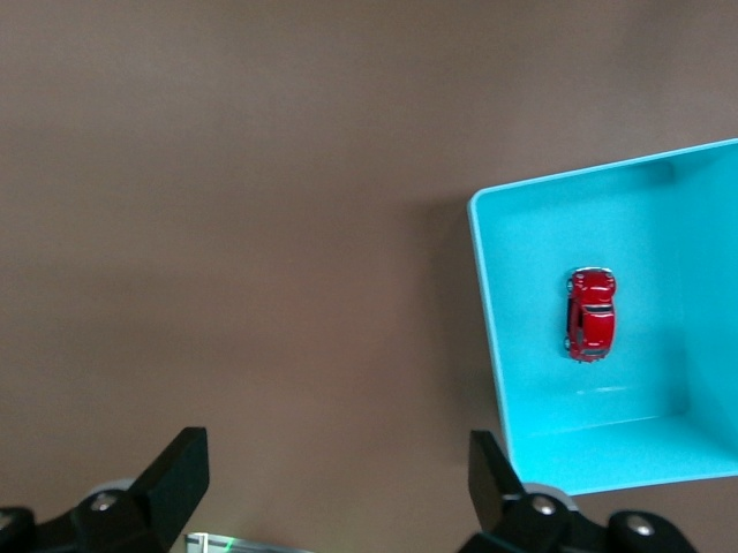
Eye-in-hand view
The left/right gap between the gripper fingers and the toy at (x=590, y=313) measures 24.7 cm right.
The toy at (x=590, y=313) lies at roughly 47.3 cm from the camera.
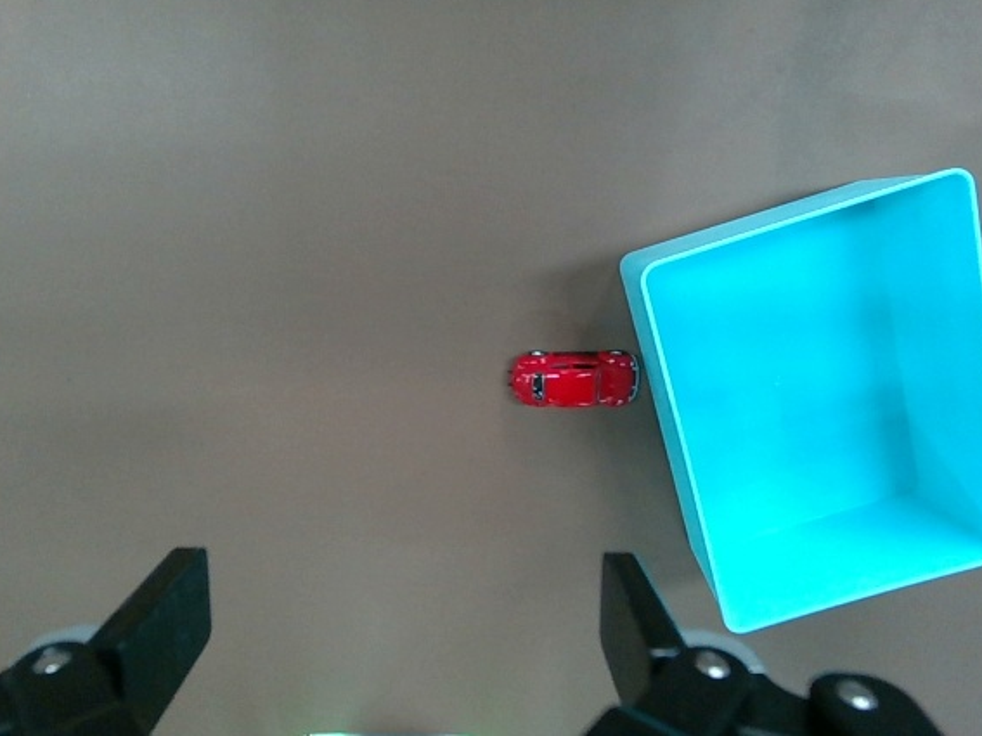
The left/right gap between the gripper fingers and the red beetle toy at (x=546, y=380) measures 9.0 cm right.
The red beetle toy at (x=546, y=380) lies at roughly 56.4 cm from the camera.
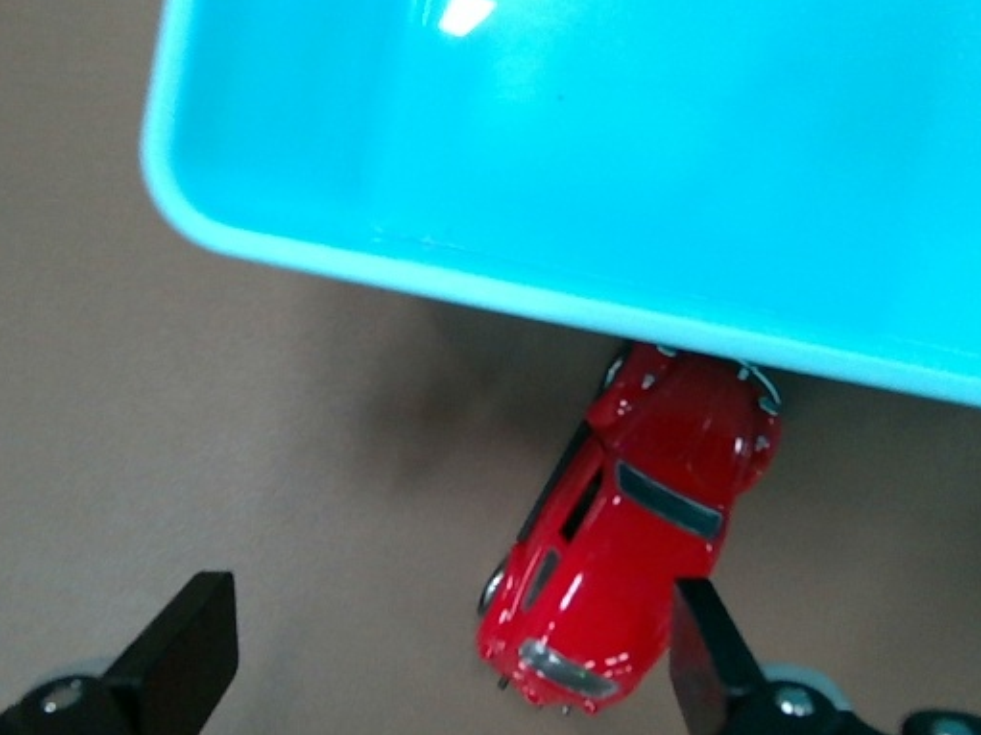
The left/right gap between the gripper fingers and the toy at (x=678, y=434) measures 5.5 cm right.
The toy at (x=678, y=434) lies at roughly 19.4 cm from the camera.
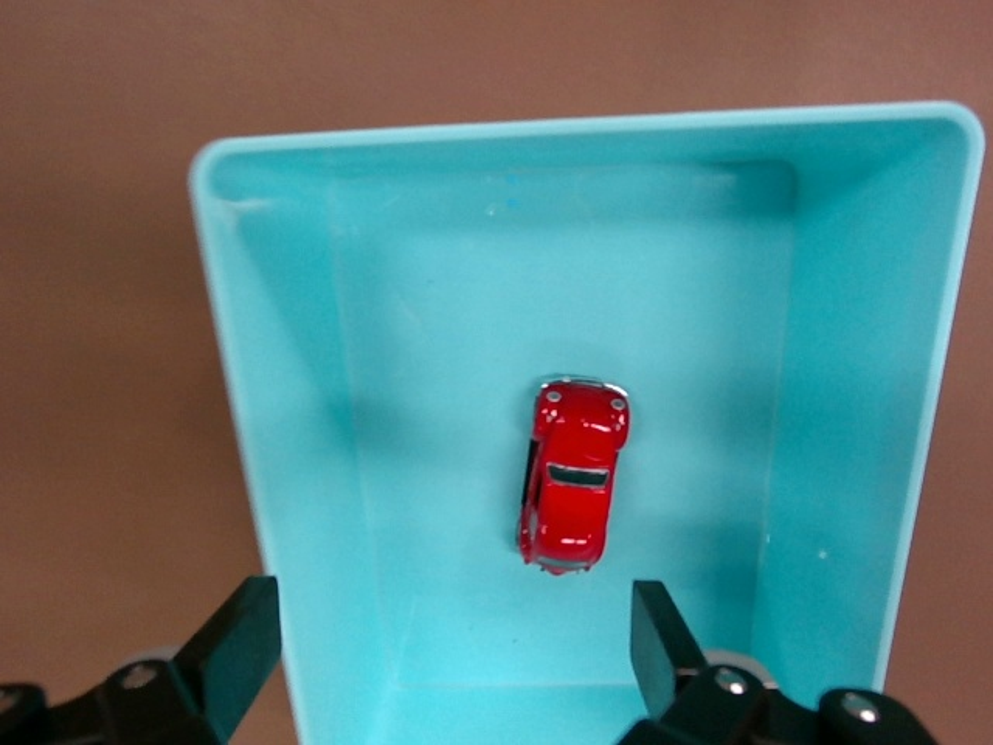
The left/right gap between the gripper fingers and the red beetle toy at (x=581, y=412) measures 5.1 cm right.
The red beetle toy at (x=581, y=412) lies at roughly 28.9 cm from the camera.
